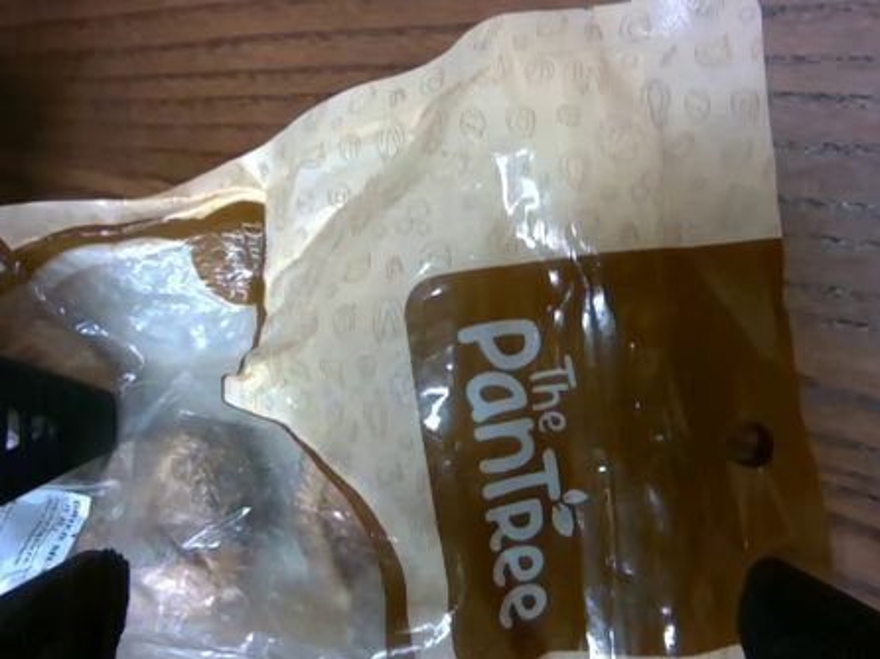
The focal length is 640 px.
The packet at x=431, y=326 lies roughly 4 cm from the fingertips.
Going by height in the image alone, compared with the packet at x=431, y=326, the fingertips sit lower.
